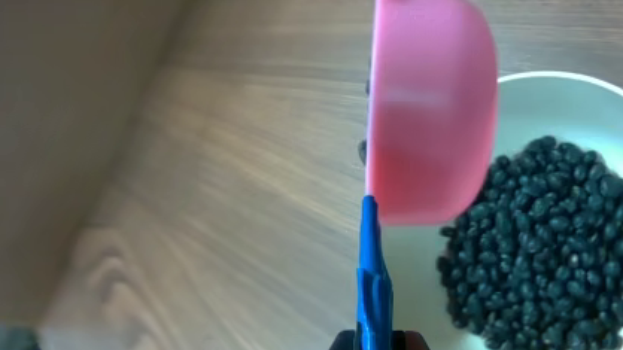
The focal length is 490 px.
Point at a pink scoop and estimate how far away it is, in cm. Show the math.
Position in the image: (432, 109)
Edges: (370, 101), (495, 109)
Apparent size = sqrt((495 - 370)^2 + (109 - 101)^2) = 125 px
Physical size: about 3.2 cm
Depth = focal length * physical size / apparent size = 490 * 3.2 / 125 = 12.5 cm
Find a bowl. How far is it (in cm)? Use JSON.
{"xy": [564, 105], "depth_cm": 24.8}
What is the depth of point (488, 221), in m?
0.282
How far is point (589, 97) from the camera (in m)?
0.232
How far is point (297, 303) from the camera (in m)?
0.448
